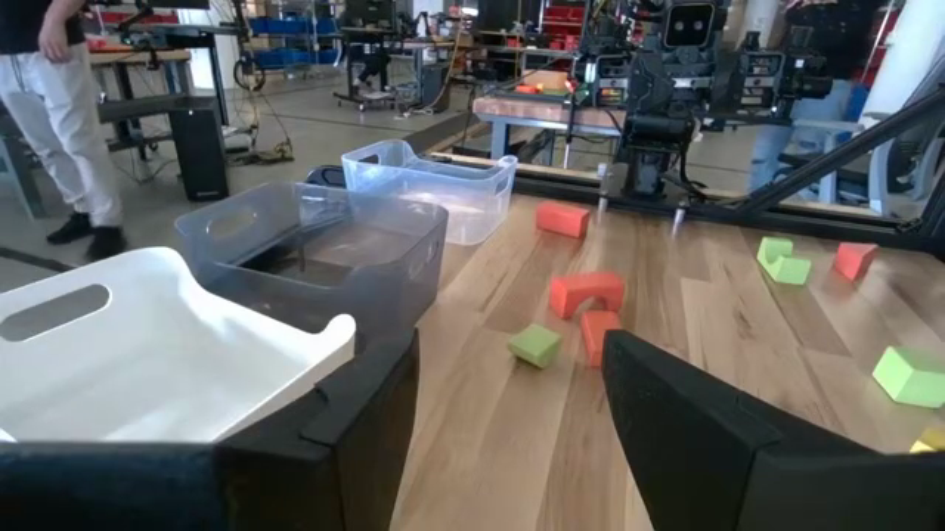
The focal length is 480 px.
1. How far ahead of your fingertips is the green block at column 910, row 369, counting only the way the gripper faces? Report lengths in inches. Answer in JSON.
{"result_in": 8.0}
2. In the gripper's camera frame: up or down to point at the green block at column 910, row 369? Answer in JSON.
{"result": "down"}
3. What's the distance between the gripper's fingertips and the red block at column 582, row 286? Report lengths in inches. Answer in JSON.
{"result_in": 13.1}
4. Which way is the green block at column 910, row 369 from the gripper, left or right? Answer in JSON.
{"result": "right"}
